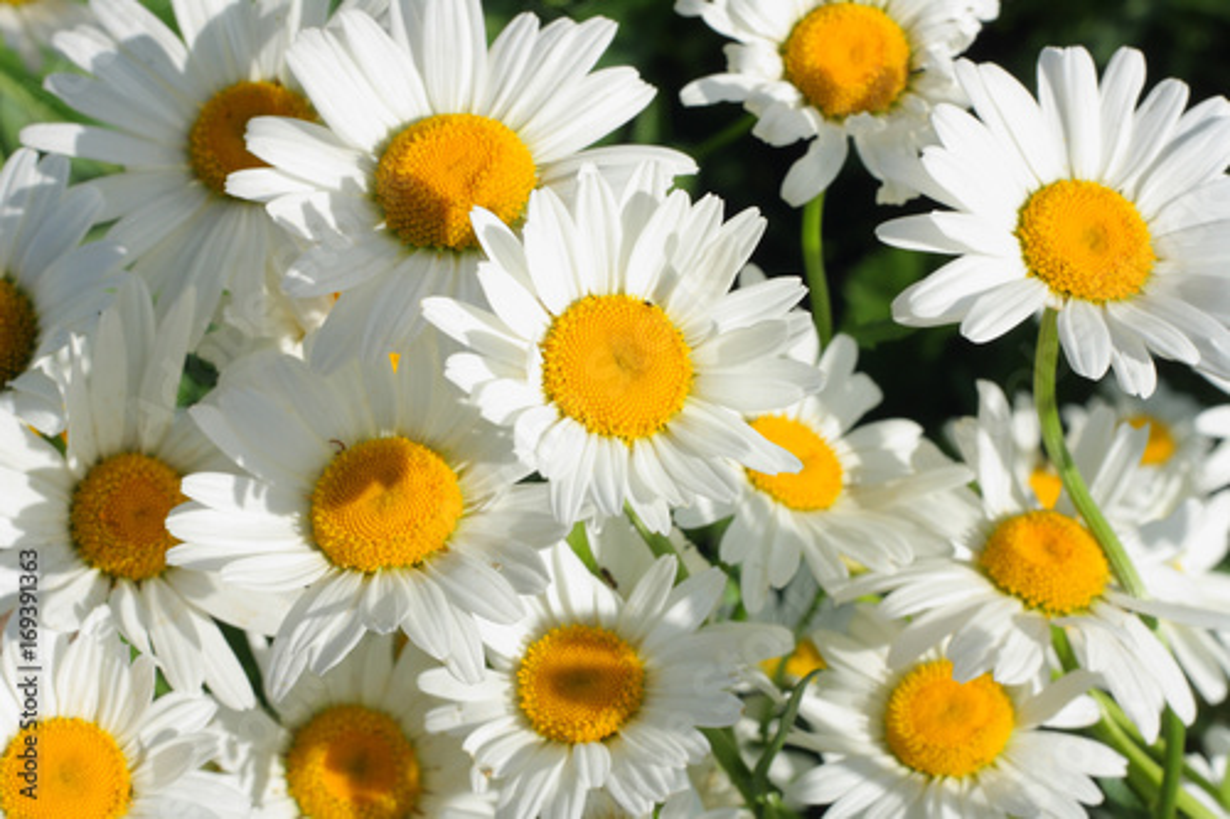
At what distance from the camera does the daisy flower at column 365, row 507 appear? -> 9.3 inches
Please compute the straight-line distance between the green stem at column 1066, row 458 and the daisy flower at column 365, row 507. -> 3.5 inches
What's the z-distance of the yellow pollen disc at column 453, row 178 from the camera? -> 9.4 inches
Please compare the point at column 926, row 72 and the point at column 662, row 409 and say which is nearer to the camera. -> The point at column 662, row 409
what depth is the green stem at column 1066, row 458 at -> 9.9 inches
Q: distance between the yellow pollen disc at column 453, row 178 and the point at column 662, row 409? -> 1.5 inches
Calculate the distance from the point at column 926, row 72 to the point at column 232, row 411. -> 4.2 inches
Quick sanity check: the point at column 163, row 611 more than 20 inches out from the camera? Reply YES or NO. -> NO
